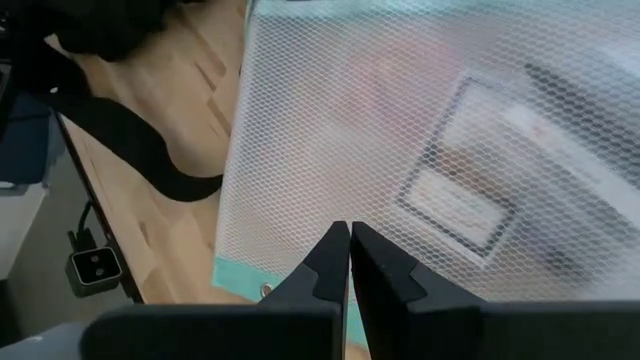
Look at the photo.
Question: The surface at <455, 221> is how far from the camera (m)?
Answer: Roughly 0.203 m from the viewpoint.

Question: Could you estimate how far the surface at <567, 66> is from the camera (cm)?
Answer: Around 17.3 cm.

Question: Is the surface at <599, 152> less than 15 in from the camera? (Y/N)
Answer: Y.

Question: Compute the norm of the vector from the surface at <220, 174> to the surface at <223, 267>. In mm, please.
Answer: 89 mm

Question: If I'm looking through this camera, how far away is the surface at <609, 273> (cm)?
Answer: 16.5 cm, roughly.

